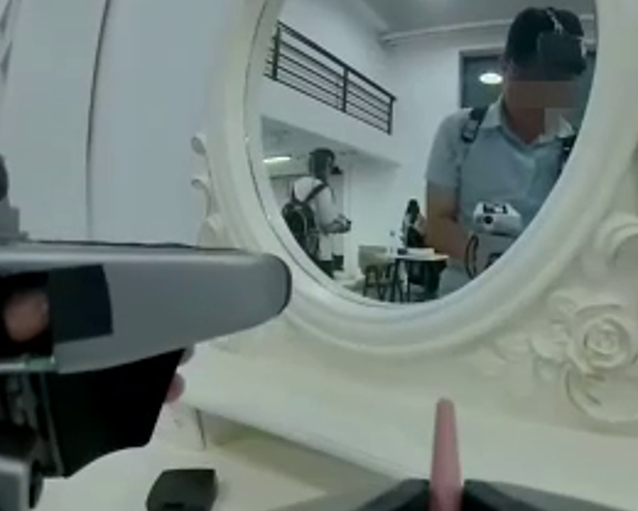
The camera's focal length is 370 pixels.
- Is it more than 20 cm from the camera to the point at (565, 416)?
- Yes
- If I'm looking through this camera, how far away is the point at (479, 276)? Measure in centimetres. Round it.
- 31 cm
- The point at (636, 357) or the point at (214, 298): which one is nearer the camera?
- The point at (214, 298)
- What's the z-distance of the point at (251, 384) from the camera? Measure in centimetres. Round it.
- 45 cm
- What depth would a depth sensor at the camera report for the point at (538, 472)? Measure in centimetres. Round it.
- 22 cm
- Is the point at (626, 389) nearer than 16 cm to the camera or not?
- No
